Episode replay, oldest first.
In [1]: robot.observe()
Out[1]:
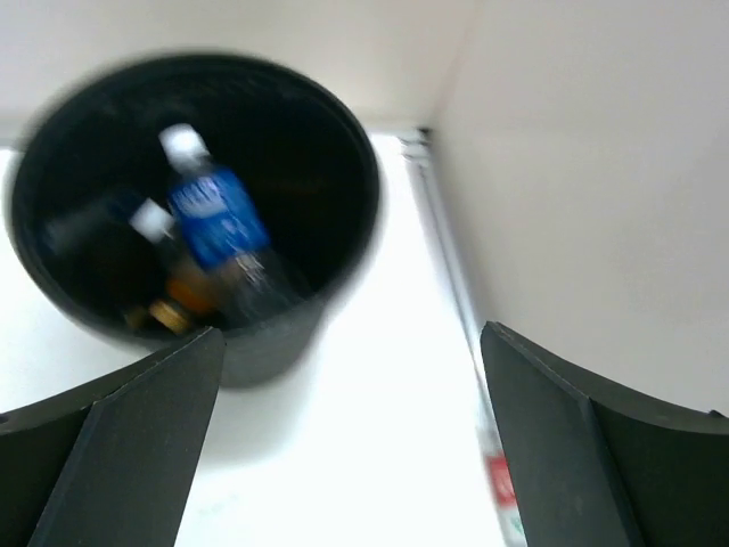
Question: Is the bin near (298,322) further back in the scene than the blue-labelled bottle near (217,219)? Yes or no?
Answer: no

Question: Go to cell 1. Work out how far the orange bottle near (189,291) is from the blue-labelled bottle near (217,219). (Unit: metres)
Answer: 0.15

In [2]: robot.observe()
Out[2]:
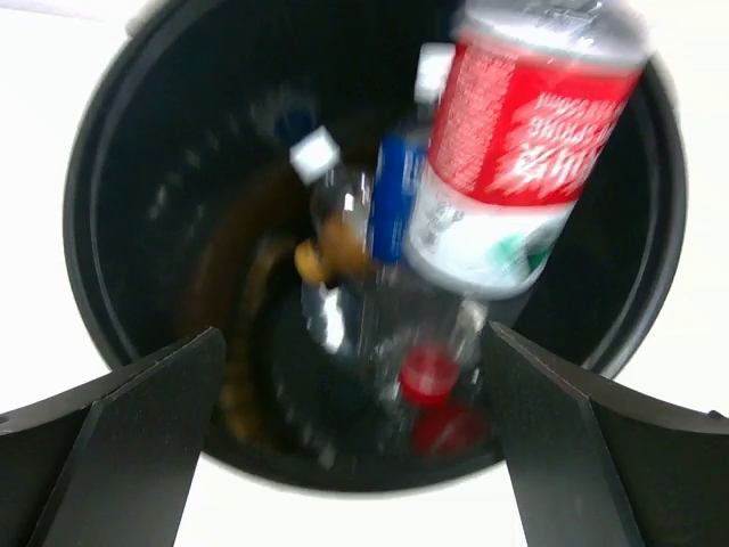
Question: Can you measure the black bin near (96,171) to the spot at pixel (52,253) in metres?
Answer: 0.40

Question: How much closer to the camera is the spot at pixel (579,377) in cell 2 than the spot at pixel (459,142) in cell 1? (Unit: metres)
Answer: 0.56

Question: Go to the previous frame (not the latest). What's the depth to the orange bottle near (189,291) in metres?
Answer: 0.47

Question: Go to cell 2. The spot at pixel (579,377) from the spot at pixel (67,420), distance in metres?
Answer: 0.10

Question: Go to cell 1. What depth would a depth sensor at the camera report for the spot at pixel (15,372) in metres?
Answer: 0.47

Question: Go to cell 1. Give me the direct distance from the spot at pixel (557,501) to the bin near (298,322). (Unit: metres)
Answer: 0.20

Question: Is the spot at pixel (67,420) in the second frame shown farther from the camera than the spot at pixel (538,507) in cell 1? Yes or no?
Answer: no

